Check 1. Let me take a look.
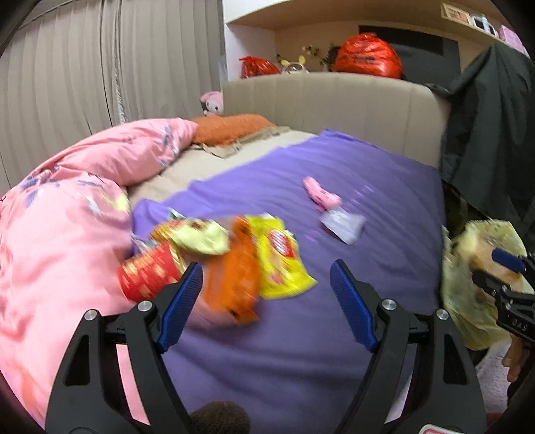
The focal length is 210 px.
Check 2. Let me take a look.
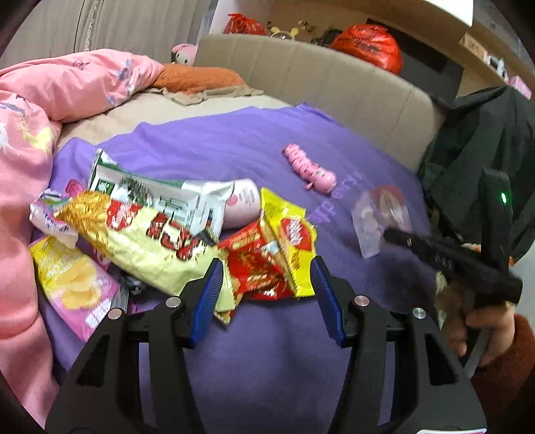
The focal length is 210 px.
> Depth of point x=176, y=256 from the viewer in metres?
0.122 m
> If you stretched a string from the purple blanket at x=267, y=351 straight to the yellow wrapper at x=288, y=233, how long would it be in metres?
0.102 m
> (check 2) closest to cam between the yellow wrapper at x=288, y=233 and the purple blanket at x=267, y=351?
the purple blanket
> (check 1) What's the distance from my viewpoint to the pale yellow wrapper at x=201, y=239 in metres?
0.243 m
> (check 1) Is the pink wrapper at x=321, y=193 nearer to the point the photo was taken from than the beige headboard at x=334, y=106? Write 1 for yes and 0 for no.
1
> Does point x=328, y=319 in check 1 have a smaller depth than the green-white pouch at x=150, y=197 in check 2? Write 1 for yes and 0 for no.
0
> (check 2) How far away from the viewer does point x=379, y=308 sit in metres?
0.067 m
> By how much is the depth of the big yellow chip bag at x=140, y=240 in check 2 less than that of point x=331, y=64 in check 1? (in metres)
1.071 m
